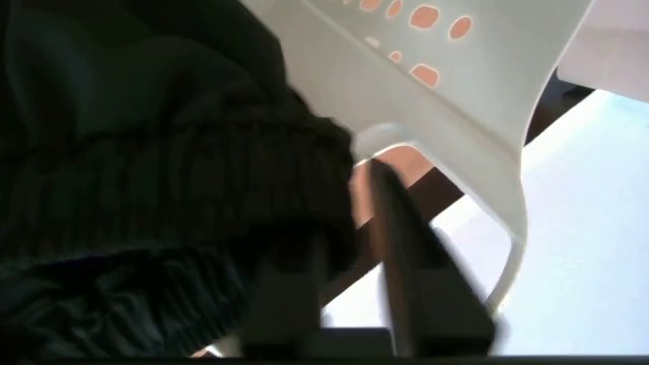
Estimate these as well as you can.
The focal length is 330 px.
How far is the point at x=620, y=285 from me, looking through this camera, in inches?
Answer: About 16.3 inches.
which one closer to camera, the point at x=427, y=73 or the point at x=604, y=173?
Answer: The point at x=427, y=73.
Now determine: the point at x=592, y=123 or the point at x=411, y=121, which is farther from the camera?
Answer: The point at x=592, y=123.
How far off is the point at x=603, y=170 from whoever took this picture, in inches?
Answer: About 19.7 inches.
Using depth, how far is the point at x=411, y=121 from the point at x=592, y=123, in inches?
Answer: About 20.7 inches.
